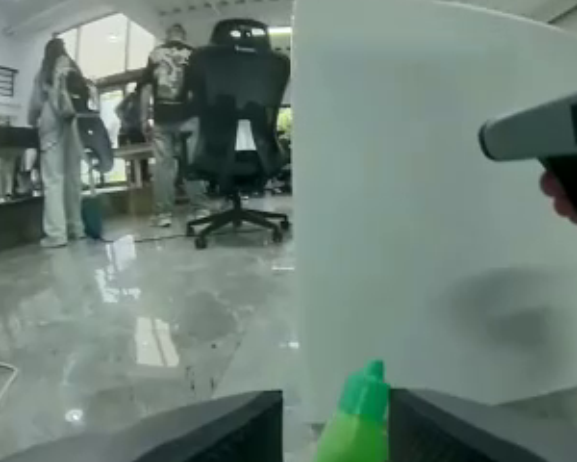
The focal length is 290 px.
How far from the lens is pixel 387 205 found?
0.317m

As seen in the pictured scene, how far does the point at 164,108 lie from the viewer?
2.170 m

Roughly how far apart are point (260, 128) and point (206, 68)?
0.397 m

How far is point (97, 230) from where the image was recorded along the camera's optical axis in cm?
223.0

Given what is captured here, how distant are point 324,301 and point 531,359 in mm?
343

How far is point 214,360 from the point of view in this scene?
1.857ft

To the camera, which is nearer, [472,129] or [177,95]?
[472,129]

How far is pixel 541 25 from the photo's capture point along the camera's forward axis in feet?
0.868

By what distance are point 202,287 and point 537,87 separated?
101.3cm

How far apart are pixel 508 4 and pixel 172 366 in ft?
17.024

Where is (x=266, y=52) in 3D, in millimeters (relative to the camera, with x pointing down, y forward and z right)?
(-900, 1365, -134)

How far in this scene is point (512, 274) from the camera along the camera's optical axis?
1.025 ft

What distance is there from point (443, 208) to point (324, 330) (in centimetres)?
20.8

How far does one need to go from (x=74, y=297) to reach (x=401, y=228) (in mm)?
1137

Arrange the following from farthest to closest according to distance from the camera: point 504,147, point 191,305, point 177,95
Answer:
point 177,95, point 191,305, point 504,147

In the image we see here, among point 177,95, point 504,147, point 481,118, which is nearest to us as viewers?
point 504,147

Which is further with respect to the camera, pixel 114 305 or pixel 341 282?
pixel 114 305

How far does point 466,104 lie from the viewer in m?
0.289

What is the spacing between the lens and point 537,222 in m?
0.299

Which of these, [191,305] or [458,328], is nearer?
[458,328]

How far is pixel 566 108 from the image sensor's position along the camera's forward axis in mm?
90

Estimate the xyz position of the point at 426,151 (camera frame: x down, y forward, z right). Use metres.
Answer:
(-0.094, 0.303, 0.155)

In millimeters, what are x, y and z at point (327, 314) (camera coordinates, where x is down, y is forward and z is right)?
(102, 342, 46)
